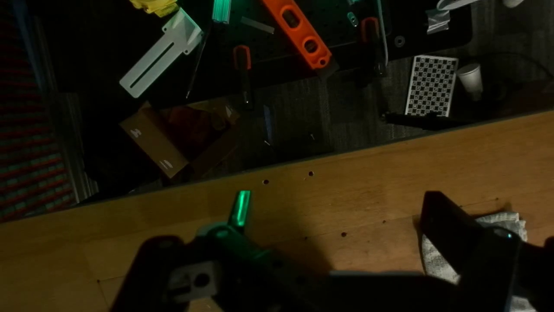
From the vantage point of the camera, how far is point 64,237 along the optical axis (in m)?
0.60

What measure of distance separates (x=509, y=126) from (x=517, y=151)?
0.05m

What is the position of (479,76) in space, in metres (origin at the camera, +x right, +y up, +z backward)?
(0.913, 0.370, -1.442)

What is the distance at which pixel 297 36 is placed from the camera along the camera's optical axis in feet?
1.97

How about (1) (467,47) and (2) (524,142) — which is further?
(1) (467,47)

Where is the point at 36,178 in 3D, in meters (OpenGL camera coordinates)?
(-0.918, -0.077, -1.206)

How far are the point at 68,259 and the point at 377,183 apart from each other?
59.6cm

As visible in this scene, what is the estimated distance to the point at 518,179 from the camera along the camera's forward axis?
1.893 feet

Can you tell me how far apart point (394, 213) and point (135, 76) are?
1.916ft

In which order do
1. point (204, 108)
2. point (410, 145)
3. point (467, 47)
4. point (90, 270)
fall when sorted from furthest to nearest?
1. point (467, 47)
2. point (204, 108)
3. point (90, 270)
4. point (410, 145)

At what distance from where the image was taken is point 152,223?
1.937 ft

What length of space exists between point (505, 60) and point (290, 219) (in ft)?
5.04

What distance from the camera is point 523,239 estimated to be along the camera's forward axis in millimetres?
589

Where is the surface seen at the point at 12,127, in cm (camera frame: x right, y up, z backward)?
(-95.6, 11.1, -114.6)

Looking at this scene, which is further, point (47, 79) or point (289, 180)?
point (47, 79)

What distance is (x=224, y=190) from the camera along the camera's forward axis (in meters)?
0.58

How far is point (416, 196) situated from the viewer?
0.58 m

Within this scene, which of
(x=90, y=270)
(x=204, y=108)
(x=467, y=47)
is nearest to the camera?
(x=90, y=270)

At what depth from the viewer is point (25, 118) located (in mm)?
1206

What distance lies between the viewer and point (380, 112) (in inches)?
60.32

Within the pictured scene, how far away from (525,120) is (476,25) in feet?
3.90

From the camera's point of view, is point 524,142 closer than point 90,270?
Yes

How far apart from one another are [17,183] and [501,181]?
143.9 cm
